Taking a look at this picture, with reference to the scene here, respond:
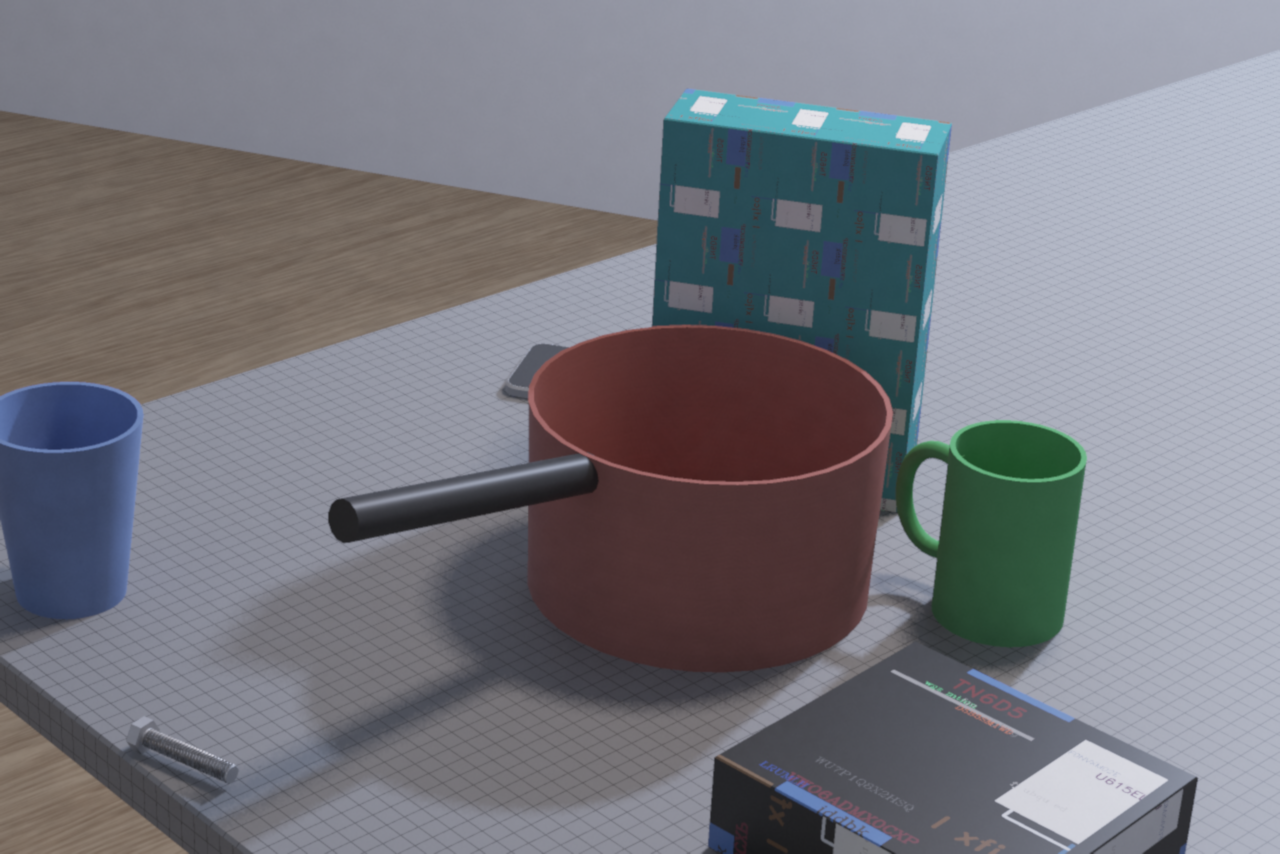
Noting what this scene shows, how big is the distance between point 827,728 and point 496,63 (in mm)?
2874

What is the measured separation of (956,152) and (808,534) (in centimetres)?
83.6

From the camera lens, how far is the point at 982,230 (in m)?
1.992

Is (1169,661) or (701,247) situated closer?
(1169,661)

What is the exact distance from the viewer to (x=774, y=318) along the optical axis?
1538mm

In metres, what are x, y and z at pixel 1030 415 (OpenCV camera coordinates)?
(0.254, -0.007, 1.703)

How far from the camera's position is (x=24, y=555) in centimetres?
139.8

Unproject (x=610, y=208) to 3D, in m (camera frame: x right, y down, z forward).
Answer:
(-0.046, -0.340, 4.068)

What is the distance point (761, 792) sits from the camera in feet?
3.994

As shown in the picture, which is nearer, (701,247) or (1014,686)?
(1014,686)

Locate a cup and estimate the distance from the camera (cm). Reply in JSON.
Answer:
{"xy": [69, 495], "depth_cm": 137.2}

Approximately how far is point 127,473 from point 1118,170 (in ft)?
3.329

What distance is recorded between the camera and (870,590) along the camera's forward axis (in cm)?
148.7

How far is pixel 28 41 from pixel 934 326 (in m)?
2.787

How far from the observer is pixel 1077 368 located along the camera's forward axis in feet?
5.818

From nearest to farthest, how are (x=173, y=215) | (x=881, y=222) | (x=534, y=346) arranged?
(x=881, y=222) → (x=534, y=346) → (x=173, y=215)

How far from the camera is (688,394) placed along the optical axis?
5.048ft

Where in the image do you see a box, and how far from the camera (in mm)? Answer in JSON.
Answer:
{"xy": [806, 234], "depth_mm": 1510}

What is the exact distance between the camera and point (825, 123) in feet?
4.944
